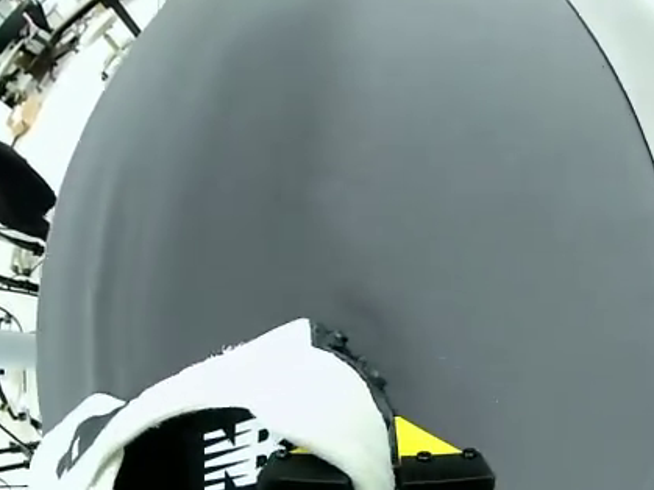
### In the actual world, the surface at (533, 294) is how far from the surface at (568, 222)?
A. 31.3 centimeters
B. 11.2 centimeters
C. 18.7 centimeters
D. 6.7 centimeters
D

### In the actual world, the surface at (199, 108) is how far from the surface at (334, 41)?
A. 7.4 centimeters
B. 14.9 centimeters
B

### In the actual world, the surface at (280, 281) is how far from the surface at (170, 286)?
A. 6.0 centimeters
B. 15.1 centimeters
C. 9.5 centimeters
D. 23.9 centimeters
C

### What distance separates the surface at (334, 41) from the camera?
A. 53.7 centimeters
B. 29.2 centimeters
B

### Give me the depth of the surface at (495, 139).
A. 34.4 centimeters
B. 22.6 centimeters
B

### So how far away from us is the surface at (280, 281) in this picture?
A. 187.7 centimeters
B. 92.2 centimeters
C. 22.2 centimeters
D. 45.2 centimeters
C

